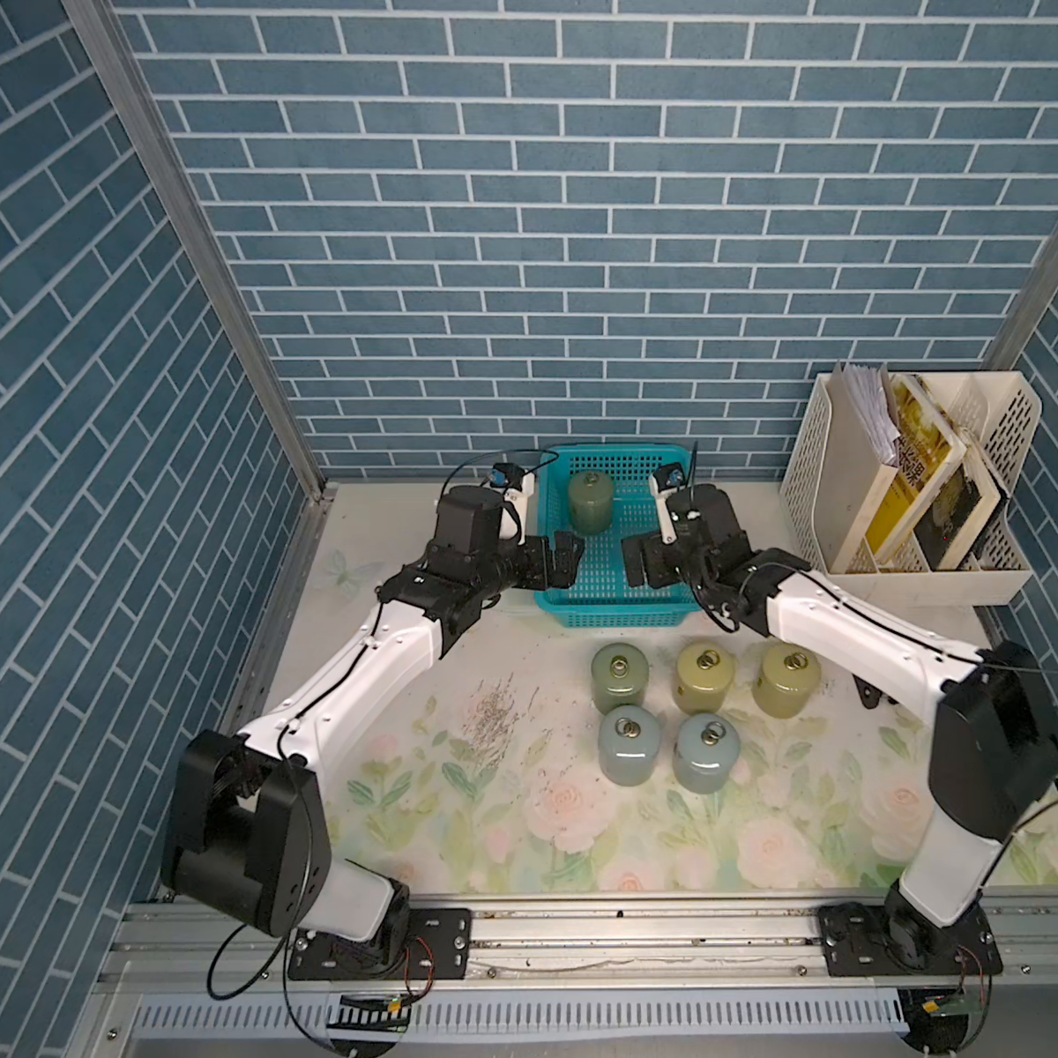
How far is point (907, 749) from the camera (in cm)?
91.0
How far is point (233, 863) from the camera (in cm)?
43.6
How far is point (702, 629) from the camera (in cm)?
104.1
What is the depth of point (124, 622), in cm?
77.1
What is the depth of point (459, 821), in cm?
84.7
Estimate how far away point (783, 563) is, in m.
0.65
